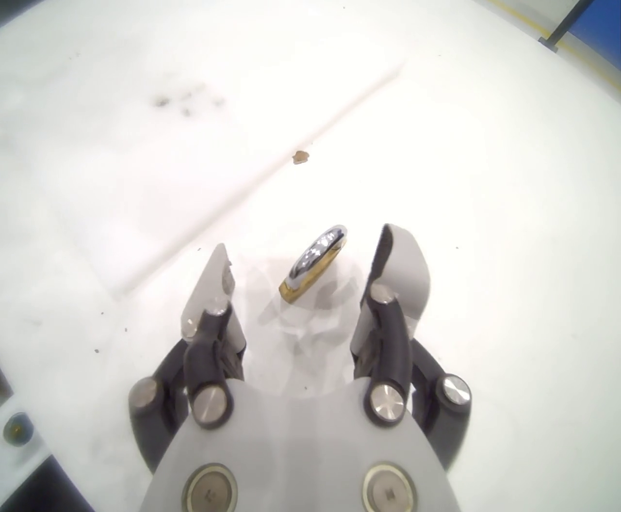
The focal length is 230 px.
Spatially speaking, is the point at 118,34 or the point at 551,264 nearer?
the point at 551,264

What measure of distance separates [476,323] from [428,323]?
3.3 cm

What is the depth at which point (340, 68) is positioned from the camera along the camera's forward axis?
0.698 ft

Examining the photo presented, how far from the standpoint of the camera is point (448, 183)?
0.592 feet

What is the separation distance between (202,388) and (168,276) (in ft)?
0.361

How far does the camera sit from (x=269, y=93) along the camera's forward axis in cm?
19.9

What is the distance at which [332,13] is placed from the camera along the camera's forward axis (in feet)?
0.783

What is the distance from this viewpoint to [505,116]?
20.6 cm

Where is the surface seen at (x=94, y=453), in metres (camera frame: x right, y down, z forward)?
(-0.120, 0.117, 0.118)

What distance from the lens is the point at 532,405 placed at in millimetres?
136

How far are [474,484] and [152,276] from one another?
23.4cm

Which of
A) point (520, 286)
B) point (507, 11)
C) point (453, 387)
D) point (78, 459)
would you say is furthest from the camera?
point (507, 11)

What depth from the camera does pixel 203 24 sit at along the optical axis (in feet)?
0.738

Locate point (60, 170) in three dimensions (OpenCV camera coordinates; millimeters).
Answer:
(-190, -59, 167)

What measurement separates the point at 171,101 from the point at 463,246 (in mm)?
260

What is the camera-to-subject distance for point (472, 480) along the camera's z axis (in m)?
0.123

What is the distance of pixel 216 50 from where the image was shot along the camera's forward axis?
0.213 metres

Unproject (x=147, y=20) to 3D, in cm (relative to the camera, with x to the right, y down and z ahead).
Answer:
(-16.9, -24.0, 22.6)

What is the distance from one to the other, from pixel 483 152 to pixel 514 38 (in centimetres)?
20.6

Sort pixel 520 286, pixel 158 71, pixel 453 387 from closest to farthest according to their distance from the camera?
pixel 453 387
pixel 520 286
pixel 158 71

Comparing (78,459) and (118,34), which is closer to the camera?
(78,459)

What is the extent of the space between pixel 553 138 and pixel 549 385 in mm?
217

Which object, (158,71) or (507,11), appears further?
(507,11)
